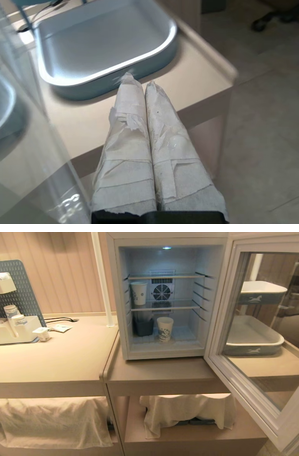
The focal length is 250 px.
What margin of depth does the surface at x=256, y=43 have over the surface at x=251, y=90? Measure in meters. Roughly is fine. Answer in a sentence.
Along the optical axis, the surface at x=256, y=43 is offset behind the surface at x=251, y=90 by 0.3 metres.
What margin of depth does the surface at x=280, y=62 have over the blue-sided tray seen at x=106, y=45? Measure in meters. Roughly is fine. Answer in a sentence.
Along the optical axis, the surface at x=280, y=62 is offset behind the blue-sided tray seen at x=106, y=45 by 1.1 metres.
What margin of depth does the surface at x=283, y=193 have over the surface at x=112, y=78? Measure in meters. Roughly is fine. Answer in a sentence.
Along the optical axis, the surface at x=283, y=193 is offset behind the surface at x=112, y=78 by 0.8 metres.
What margin of depth does the surface at x=283, y=50 have over the surface at x=292, y=222? Measure in meters. Roughly is fine. Answer in a sentence.
Along the optical axis, the surface at x=283, y=50 is offset behind the surface at x=292, y=222 by 0.7 metres.
The surface at x=280, y=62 from the blue-sided tray seen at x=106, y=45, distance? Measure in meters. Roughly is fine. Answer in a sentence.
The real-world distance between the surface at x=280, y=62 and the blue-sided tray seen at x=106, y=45 is approximately 1.5 metres.
How long would a straight line from the surface at x=283, y=50 to the surface at x=283, y=193 be? Measure in meters. Roughly is fine. Answer in a sentence.
distance from the surface at x=283, y=50 to the surface at x=283, y=193 is roughly 1.1 metres
